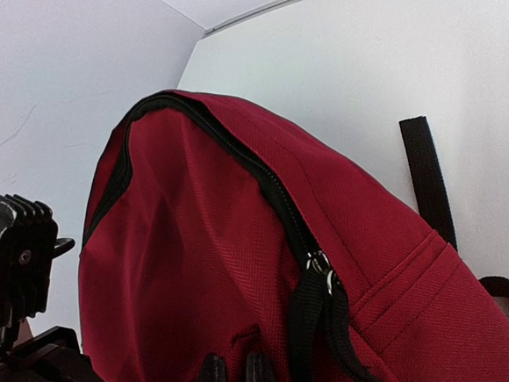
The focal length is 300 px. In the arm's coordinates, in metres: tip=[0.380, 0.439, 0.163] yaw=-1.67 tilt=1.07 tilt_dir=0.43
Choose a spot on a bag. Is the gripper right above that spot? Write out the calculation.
Bag: at (259, 284)
Going straight down, the gripper lands at: (389, 335)
Offset right in the image ~ 0.004 m
Offset up in the image ~ 0.027 m
Image right, in the arm's axes = (cos(yaw), sin(yaw)) = (cos(-1.67), sin(-1.67)) = (-0.099, -0.995)
Image up, in the arm's axes = (-sin(yaw), cos(yaw)) = (0.995, -0.099)
Move = offset right * image right + offset up * image up = 0.004 * (-0.099, -0.995) + 0.027 * (0.995, -0.099) = (0.026, -0.007) m
Target = tip + move = (0.380, 0.439) + (0.026, -0.007) = (0.406, 0.432) m
Length of the move = sqrt(0.026**2 + (-0.007)**2) = 0.027 m
Lined up (within 0.02 m)? 0.027 >= 0.02, so no
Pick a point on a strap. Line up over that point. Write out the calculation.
Strap: at (429, 186)
Going straight down, the gripper lands at: (389, 335)
Offset right in the image ~ 0.052 m
Offset up in the image ~ 0.109 m
Image right, in the arm's axes = (cos(yaw), sin(yaw)) = (cos(-1.67), sin(-1.67)) = (-0.099, -0.995)
Image up, in the arm's axes = (-sin(yaw), cos(yaw)) = (0.995, -0.099)
Move = offset right * image right + offset up * image up = 0.052 * (-0.099, -0.995) + 0.109 * (0.995, -0.099) = (0.103, -0.063) m
Target = tip + move = (0.380, 0.439) + (0.103, -0.063) = (0.483, 0.376) m
Length of the move = sqrt(0.103**2 + (-0.063)**2) = 0.121 m
Lined up to begin with (within 0.02 m)? 0.121 >= 0.02, so no
